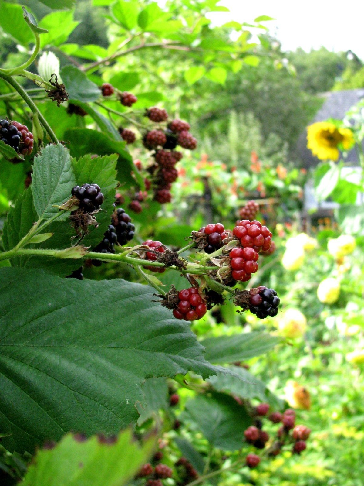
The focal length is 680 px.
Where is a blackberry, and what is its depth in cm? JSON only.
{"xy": [123, 226], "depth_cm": 36.1}
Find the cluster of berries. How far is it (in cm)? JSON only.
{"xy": [281, 434], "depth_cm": 62.4}
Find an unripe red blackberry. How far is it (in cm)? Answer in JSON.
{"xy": [253, 235], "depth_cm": 32.3}
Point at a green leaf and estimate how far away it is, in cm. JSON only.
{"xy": [237, 347], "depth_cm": 46.7}
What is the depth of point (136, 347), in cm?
32.2
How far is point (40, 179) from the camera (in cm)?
32.1
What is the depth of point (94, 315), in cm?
32.4
